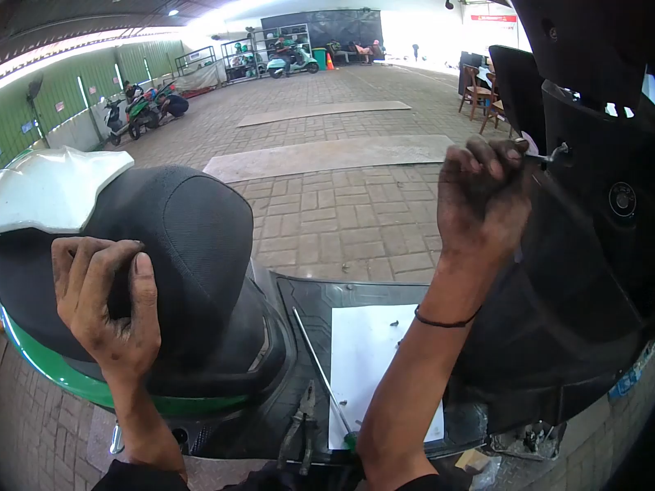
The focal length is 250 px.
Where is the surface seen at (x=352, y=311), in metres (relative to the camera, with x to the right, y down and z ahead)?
(0.055, 0.141, 0.525)

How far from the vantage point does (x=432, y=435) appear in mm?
316

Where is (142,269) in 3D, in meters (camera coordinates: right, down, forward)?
(-0.131, 0.018, 0.144)

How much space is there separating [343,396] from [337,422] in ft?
0.169

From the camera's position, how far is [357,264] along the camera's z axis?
45.76 inches

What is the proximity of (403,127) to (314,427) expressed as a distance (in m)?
2.788

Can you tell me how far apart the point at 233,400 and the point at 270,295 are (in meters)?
0.254

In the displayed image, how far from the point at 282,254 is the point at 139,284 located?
1.102 m

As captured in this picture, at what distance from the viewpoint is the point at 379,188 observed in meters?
1.592

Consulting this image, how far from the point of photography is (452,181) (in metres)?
0.200

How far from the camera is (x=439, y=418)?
1.106 ft

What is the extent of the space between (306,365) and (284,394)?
2.79 inches

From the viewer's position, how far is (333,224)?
1.376 meters

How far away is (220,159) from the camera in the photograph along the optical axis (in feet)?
7.187

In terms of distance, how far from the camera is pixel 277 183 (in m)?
1.768

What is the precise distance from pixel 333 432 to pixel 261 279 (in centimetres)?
37.1

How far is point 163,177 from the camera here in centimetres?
20.3

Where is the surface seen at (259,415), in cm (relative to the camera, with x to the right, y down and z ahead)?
(-11.1, 29.9, 35.6)
